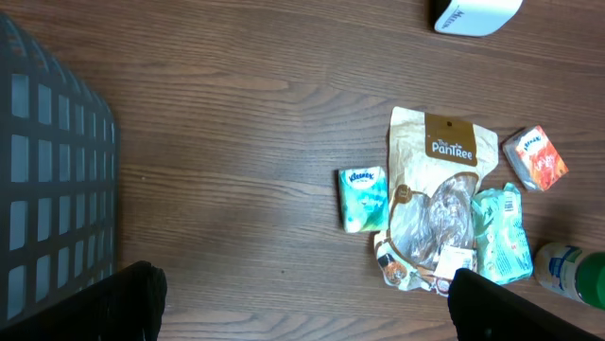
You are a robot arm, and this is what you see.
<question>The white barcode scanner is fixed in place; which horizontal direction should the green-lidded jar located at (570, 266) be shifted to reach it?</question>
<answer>left</answer>
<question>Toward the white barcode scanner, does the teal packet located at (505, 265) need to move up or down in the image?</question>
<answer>up</answer>
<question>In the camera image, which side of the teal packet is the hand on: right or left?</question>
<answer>left</answer>
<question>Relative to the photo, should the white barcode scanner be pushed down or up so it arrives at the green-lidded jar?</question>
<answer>down</answer>
